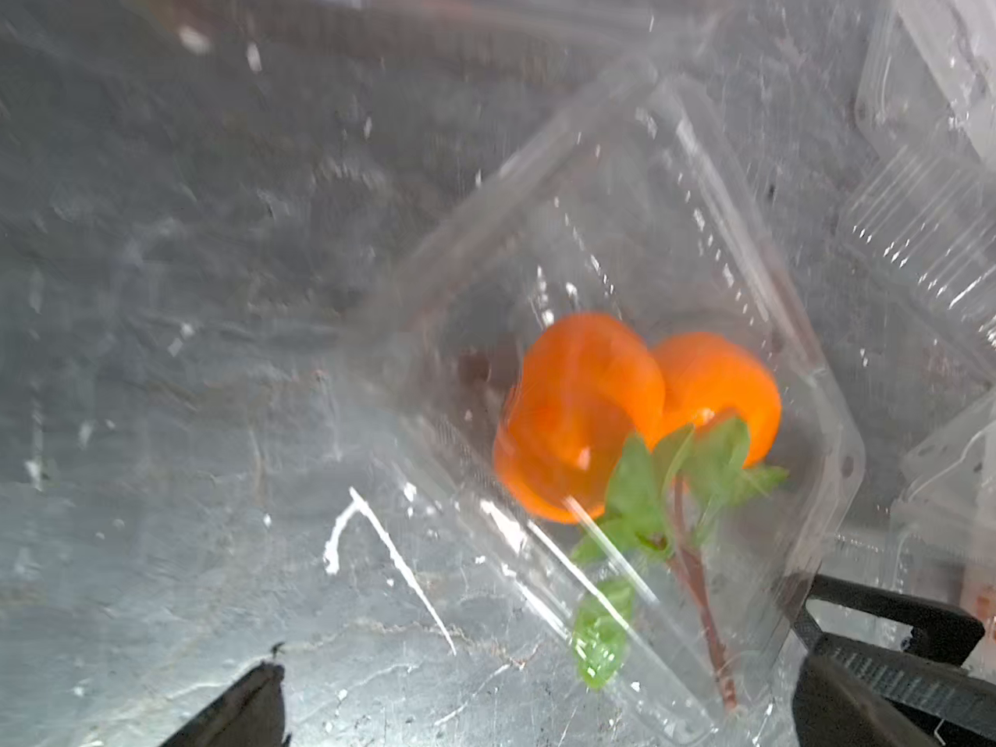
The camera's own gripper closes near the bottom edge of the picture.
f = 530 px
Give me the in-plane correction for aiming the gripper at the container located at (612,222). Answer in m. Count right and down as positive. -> (+0.029, -0.053)
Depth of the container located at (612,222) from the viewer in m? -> 0.221
